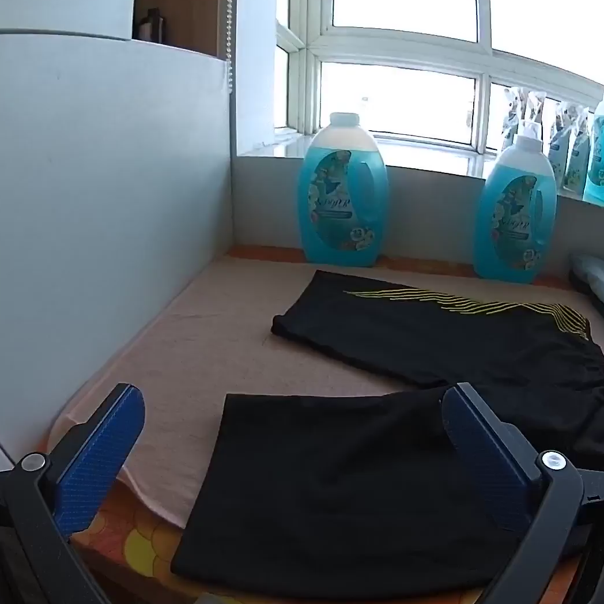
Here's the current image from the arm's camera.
<question>What's the distance to the orange patterned cloth near x=128, y=535 from the camera position? Roughly is fine.</question>
<answer>8 inches.</answer>
<question>Does a 5 inches opening suffice to grasp the big blue detergent bottle near x=343, y=184 across its width?</question>
<answer>No</answer>
